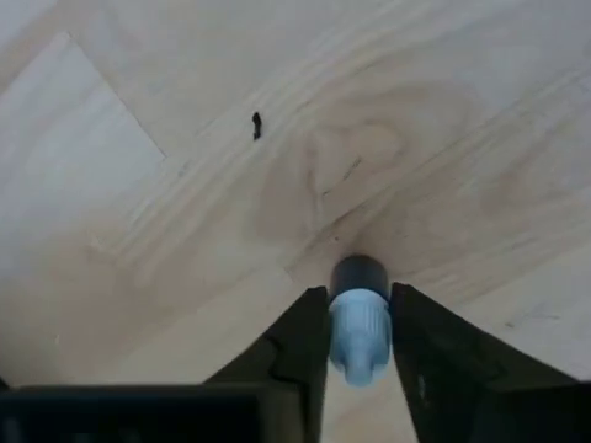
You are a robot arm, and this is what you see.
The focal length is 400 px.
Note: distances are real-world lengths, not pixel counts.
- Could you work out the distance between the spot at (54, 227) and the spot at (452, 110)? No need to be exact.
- Approximately 14 centimeters
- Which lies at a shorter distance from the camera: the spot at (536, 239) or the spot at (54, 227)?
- The spot at (536, 239)
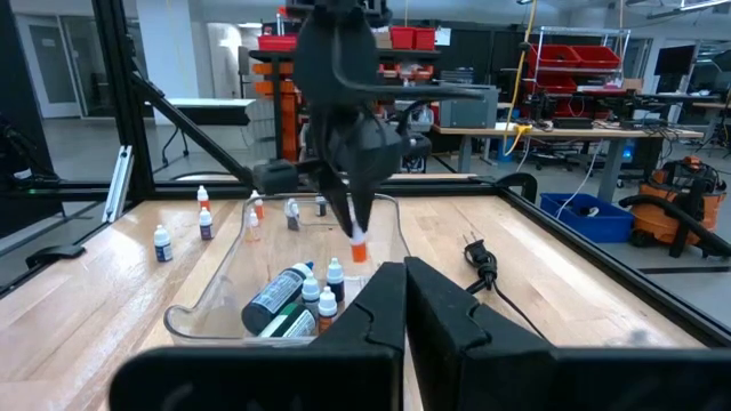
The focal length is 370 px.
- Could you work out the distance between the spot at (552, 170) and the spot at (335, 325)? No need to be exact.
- Approximately 411 centimeters
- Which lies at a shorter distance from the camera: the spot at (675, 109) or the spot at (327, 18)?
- The spot at (327, 18)
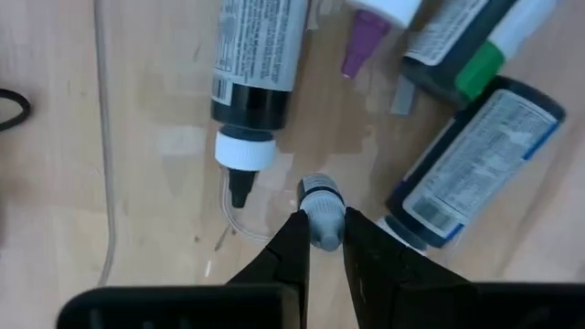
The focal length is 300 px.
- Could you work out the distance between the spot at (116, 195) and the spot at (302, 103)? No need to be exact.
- Approximately 13 centimeters
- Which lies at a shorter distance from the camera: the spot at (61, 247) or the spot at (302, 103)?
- The spot at (302, 103)
